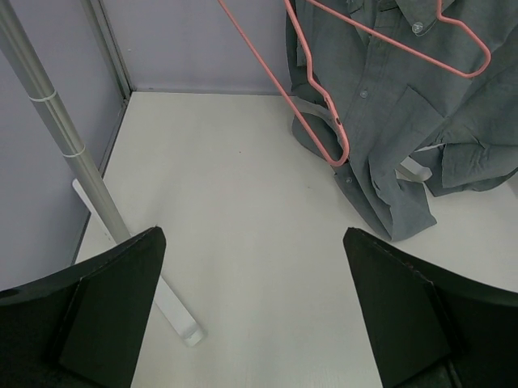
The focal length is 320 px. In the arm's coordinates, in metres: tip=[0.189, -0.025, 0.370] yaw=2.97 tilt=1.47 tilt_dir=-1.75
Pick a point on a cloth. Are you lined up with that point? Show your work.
Cloth: pixel (401, 105)
Going straight down, the gripper lands at: (248, 353)
Error right in the picture ≈ 0.211 m
Error up in the picture ≈ 0.298 m
Picture right, in the arm's axes = (cos(yaw), sin(yaw)) = (cos(2.97), sin(2.97)) = (-0.985, 0.171)
Picture up, in the arm's axes = (-sin(yaw), cos(yaw)) = (-0.171, -0.985)
Move = error right · picture right + error up · picture up = 0.211 · (-0.985, 0.171) + 0.298 · (-0.171, -0.985) = (-0.259, -0.257) m
Goal = tip + move = (0.189, -0.025) + (-0.259, -0.257) = (-0.070, -0.282) m
Distance to move = √((-0.259)² + (-0.257)²) = 0.365 m
Lined up (within 0.02 m)? 0.365 ≥ 0.02, so no
